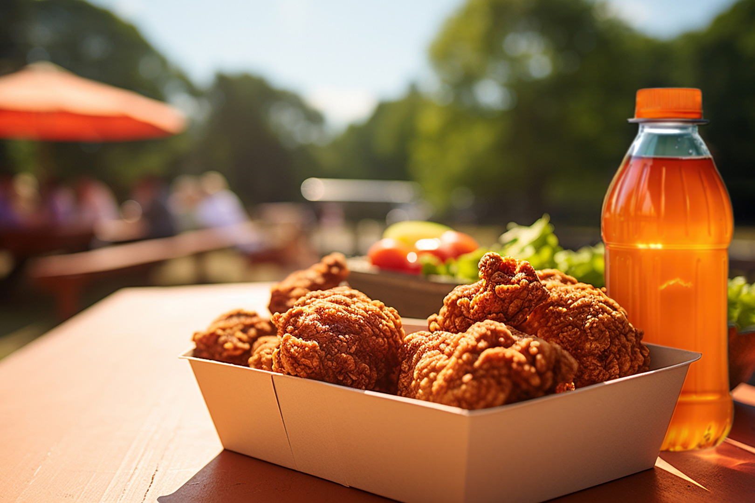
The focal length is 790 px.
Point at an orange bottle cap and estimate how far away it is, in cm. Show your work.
Pixel: (669, 103)
Endpoints: (636, 103), (702, 103)
Size in the image = 702 - 636 = 66 px
Physical size ~ 3.6 cm
Distance from the camera = focal length * physical size / size in the image = 790 * 3.6 / 66 = 43.1 cm
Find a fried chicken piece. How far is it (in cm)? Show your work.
Pixel: (482, 367)
Endpoints: (401, 367), (576, 366)
Size in the image = sqrt((576 - 401)**2 + (367 - 366)**2) = 175 px
Physical size ~ 7.8 cm
Distance from the camera = focal length * physical size / size in the image = 790 * 7.8 / 175 = 35.2 cm
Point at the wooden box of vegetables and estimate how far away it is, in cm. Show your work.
Pixel: (455, 262)
Endpoints: (351, 274), (602, 247)
Size in the image = sqrt((602 - 351)**2 + (274 - 247)**2) = 252 px
Physical size ~ 19.9 cm
Distance from the camera = focal length * physical size / size in the image = 790 * 19.9 / 252 = 62.4 cm
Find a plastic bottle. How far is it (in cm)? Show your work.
Pixel: (674, 254)
Endpoints: (653, 91), (698, 447)
Size in the image = sqrt((698 - 653)**2 + (447 - 91)**2) = 359 px
Physical size ~ 19.6 cm
Distance from the camera = focal length * physical size / size in the image = 790 * 19.6 / 359 = 43.1 cm
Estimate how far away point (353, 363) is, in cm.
37.7
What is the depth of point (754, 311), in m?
0.488
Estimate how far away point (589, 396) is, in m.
0.351
